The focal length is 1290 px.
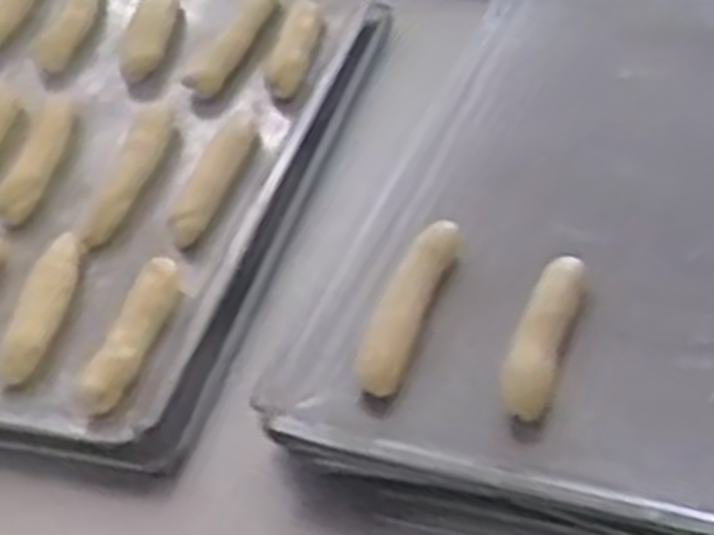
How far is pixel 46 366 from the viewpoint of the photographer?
0.797m

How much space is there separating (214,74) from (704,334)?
44.2 cm

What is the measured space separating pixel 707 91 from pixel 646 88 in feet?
0.132

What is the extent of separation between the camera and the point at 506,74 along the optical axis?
0.858 metres

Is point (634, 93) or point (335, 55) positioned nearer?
point (634, 93)

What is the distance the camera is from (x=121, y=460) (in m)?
0.752

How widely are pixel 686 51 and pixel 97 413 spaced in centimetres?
44.9

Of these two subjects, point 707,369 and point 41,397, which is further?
point 41,397

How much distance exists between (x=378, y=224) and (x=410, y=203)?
0.094ft

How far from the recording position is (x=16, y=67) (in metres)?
1.030

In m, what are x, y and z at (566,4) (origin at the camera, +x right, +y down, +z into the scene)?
(0.151, -0.191, 0.924)

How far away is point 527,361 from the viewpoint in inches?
26.91

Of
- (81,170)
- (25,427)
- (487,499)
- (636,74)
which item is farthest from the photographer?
(81,170)

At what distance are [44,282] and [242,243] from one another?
0.127 metres

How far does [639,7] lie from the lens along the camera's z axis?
901mm

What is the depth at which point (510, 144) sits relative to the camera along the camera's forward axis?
80.8 centimetres

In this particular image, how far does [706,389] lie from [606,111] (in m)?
0.221

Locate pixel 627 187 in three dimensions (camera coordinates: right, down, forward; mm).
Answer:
(165, -49, 780)

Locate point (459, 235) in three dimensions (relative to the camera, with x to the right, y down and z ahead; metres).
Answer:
(0.061, -0.019, 0.768)

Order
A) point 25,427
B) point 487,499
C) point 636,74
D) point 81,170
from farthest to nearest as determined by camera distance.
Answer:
point 81,170 → point 636,74 → point 25,427 → point 487,499

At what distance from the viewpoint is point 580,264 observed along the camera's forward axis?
729 mm

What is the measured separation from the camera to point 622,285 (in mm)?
724

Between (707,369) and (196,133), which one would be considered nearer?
(707,369)
